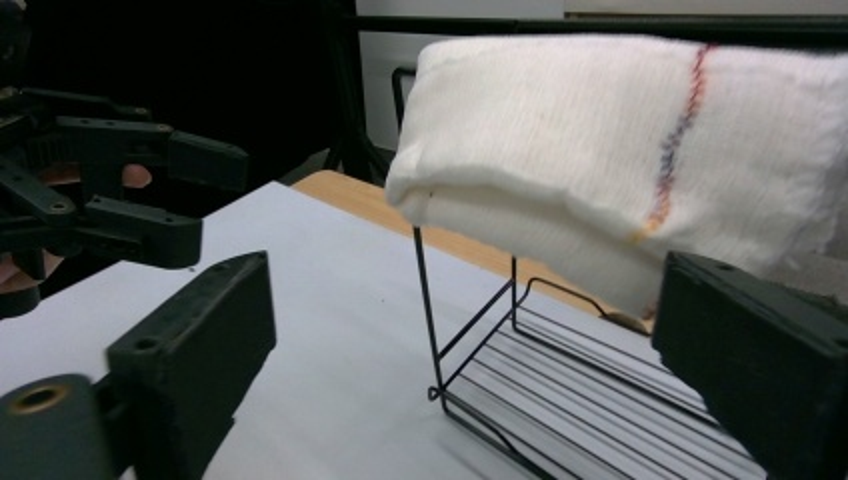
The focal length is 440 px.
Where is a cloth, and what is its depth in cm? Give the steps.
Location: (603, 151)
Endpoints: (605, 298), (629, 37)
Apparent size = √((629 − 605)² + (298 − 37)²) = 262 px
Physical size ≈ 7.8 cm
Distance = focal length × physical size ÷ apparent size = 440 × 7.8 ÷ 262 = 13.1 cm
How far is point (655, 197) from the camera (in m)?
0.117
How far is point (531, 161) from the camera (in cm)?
13.1
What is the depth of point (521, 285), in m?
0.465
